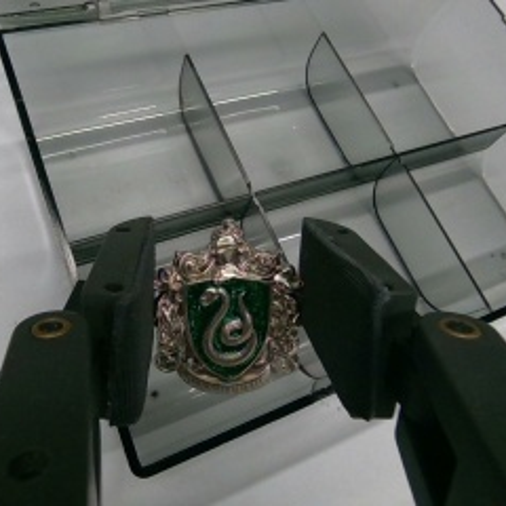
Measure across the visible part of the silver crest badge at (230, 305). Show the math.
True size ≈ 2.8 cm
Edges: (159, 305), (294, 305)
Size in the image = 294 - 159 = 135 px
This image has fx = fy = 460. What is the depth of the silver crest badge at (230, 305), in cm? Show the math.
Distance = focal length × true size / size in the image = 460 × 2.8 / 135 = 9.5 cm
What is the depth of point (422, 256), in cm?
16.6
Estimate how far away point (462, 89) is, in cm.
19.4
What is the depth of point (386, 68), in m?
0.211
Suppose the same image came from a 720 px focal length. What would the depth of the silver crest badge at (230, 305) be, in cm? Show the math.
Distance = focal length × true size / size in the image = 720 × 2.8 / 135 = 14.9 cm
